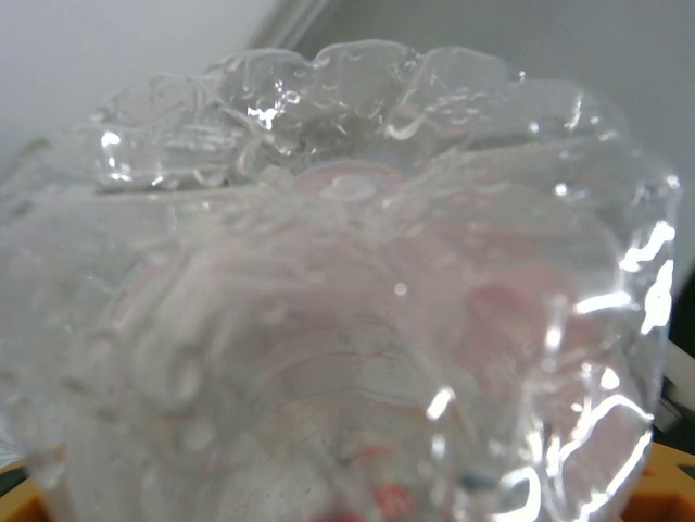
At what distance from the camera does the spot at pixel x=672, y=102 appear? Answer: From where the picture was taken, the spot at pixel x=672, y=102 is about 23.4 inches away.
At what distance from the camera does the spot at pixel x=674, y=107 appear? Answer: From where the picture was taken, the spot at pixel x=674, y=107 is about 23.4 inches away.
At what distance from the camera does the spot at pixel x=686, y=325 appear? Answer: From where the picture was taken, the spot at pixel x=686, y=325 is about 20.1 inches away.
